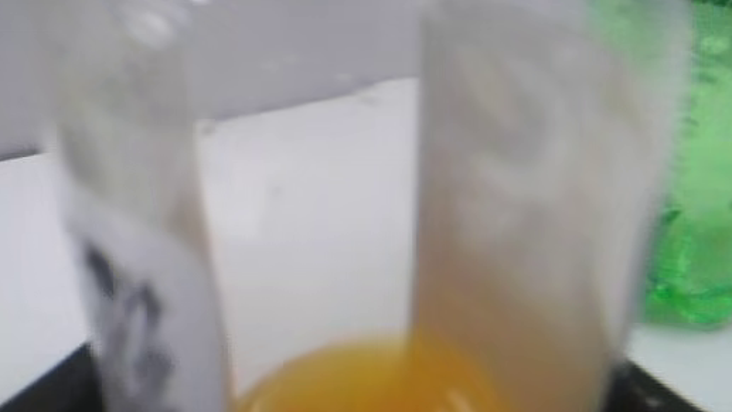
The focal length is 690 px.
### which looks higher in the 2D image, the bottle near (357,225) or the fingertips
the bottle near (357,225)

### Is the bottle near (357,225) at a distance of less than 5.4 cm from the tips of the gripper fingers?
no

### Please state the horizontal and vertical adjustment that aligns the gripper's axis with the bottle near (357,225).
0.7 cm to the right / 3.0 cm down

